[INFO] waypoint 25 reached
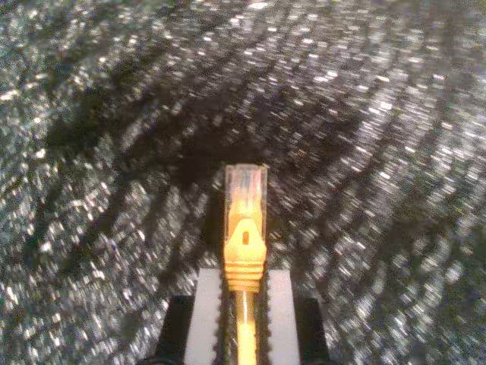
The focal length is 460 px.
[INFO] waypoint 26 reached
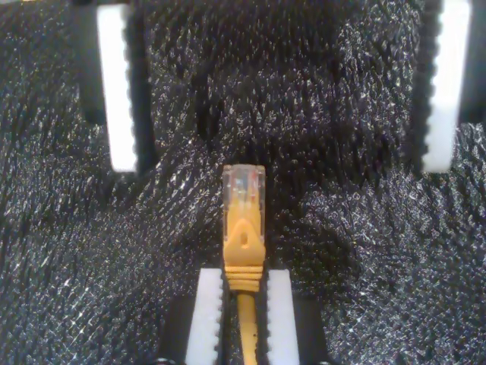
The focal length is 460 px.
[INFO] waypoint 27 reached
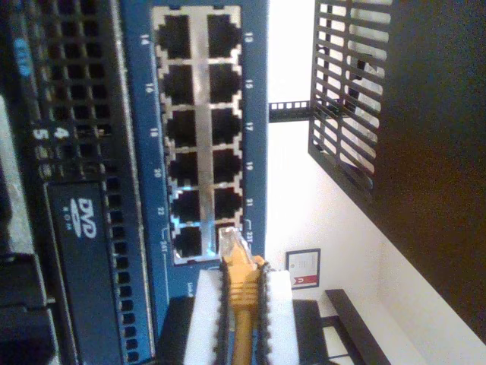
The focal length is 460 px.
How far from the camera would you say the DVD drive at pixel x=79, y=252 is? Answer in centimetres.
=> approx. 14.6 centimeters
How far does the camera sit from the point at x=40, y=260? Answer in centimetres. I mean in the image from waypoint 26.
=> approx. 38.1 centimeters
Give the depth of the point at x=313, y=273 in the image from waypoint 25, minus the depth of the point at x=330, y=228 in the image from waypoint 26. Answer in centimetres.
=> -19.1 centimeters
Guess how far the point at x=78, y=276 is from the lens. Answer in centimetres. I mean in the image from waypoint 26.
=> approx. 37.5 centimeters
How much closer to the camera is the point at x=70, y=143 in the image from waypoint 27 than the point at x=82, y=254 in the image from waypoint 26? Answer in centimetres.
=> 24.4 centimeters
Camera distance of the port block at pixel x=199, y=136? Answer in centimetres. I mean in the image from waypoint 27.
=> approx. 15.1 centimeters
